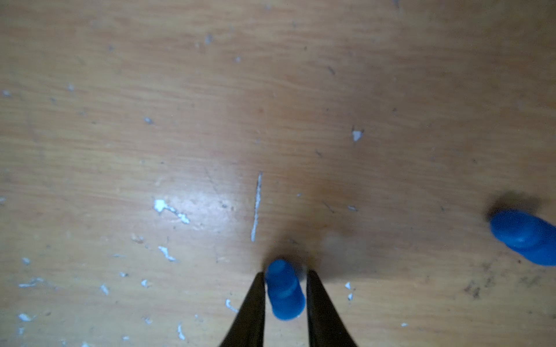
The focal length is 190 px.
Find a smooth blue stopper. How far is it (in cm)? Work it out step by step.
Pixel: (284, 294)
Opposite edges: (267, 294), (300, 284)
Apparent span = sqrt((300 - 267)^2 + (294 - 284)^2) = 34 px
Real span ≈ 1.4 cm
Depth = focal length * real span / apparent span = 190 * 1.4 / 34 = 7.8 cm
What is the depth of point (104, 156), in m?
0.076
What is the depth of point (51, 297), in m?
0.103
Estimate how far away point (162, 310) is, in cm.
10.5
